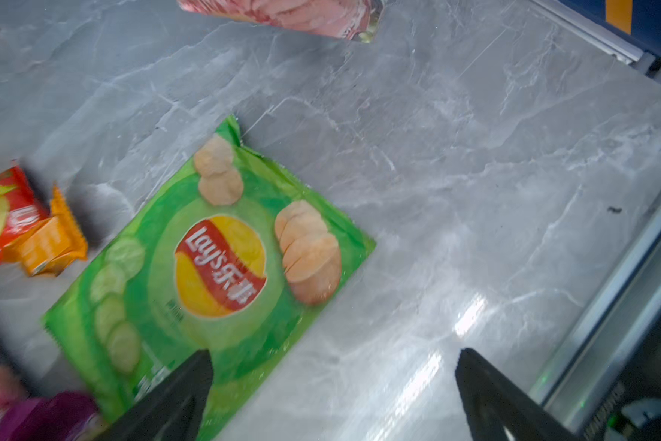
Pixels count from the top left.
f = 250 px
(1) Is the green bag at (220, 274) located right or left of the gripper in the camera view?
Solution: Left.
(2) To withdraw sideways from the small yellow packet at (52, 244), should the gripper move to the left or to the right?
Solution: Right.
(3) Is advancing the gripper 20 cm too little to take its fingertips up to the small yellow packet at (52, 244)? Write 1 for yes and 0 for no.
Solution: 0
